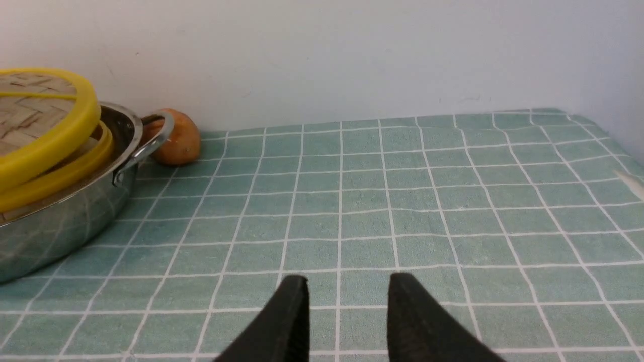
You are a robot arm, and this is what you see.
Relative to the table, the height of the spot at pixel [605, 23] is 4 inches.
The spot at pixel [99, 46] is 5 inches above the table.
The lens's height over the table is 10 inches.
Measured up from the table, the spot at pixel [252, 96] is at 2 inches.
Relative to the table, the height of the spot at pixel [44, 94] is 5 inches.
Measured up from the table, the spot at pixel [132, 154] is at 3 inches.
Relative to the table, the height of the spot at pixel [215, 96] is 2 inches.
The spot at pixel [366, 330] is 0 inches above the table.
